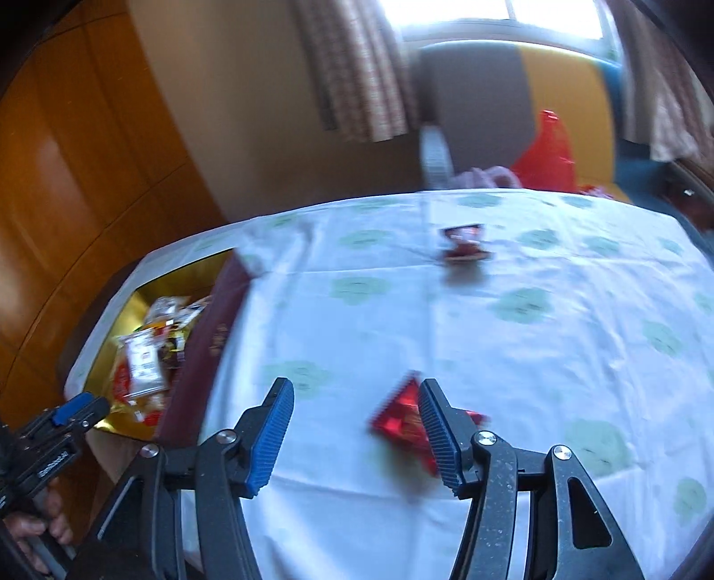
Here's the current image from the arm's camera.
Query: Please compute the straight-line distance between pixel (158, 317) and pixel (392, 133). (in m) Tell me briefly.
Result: The segment joining pixel (158, 317) and pixel (392, 133) has a length of 0.988 metres.
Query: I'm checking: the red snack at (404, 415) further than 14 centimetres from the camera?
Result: yes
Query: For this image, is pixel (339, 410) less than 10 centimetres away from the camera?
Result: no
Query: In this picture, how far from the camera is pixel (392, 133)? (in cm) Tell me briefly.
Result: Pixel (392, 133) lies at roughly 88.7 centimetres from the camera.
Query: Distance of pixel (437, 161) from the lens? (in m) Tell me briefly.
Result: In this image, the depth of pixel (437, 161) is roughly 0.565 metres.
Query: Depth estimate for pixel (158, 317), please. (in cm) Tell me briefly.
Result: From the viewpoint of this photo, pixel (158, 317) is 32.9 centimetres away.
